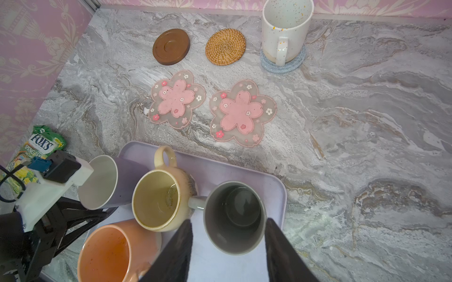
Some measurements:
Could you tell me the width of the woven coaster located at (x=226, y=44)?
Approx. 107 mm.
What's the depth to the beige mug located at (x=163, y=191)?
Approx. 312 mm.
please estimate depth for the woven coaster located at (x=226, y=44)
Approx. 418 mm.
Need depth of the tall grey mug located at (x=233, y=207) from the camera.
Approx. 302 mm.
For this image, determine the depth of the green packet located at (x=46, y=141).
Approx. 424 mm.
